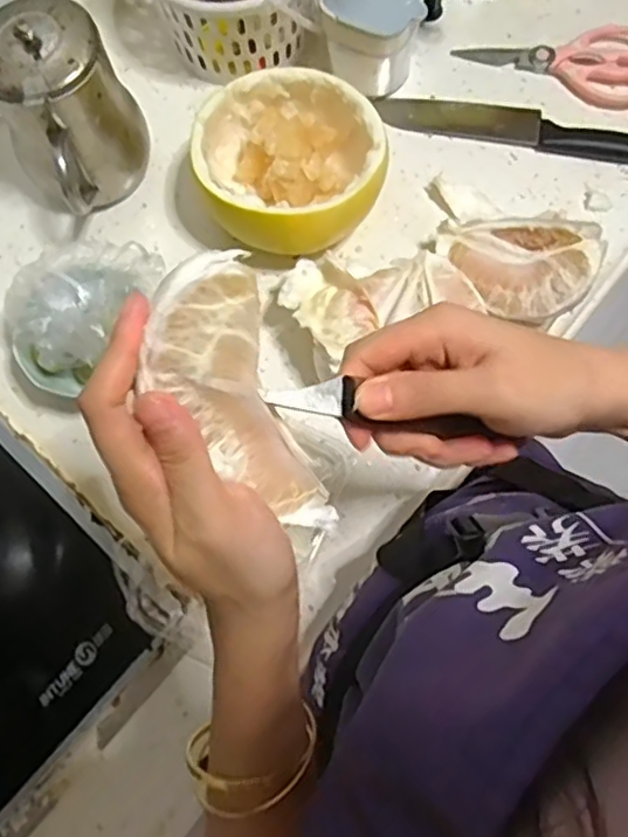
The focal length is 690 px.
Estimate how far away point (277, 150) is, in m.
0.565
